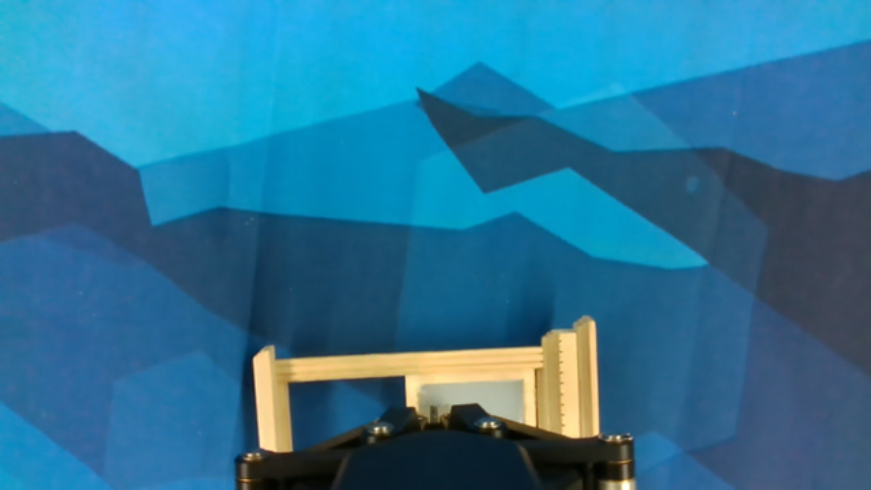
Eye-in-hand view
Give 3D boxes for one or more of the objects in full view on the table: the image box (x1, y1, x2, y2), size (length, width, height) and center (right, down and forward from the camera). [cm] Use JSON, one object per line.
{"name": "wooden frame", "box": [253, 317, 599, 452], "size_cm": [14.6, 5.0, 2.5], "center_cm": [-0.4, 6.2, 27.2]}

